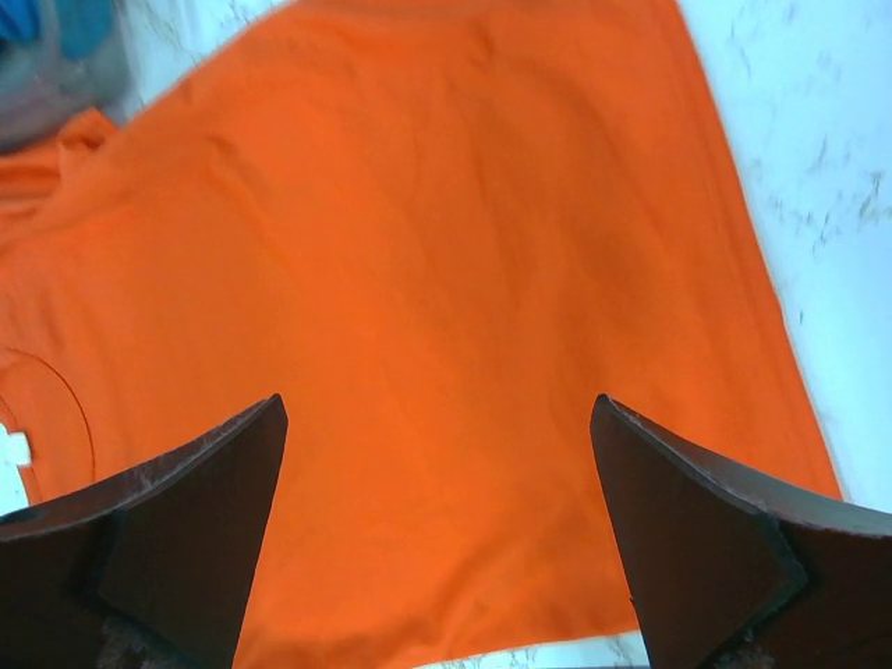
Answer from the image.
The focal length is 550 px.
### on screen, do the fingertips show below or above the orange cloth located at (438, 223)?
The fingertips appear below the orange cloth located at (438, 223) in the image.

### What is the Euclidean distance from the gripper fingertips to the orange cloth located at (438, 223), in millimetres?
The separation between the fingertips and the orange cloth located at (438, 223) measures 208 millimeters.

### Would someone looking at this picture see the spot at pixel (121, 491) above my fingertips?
No.

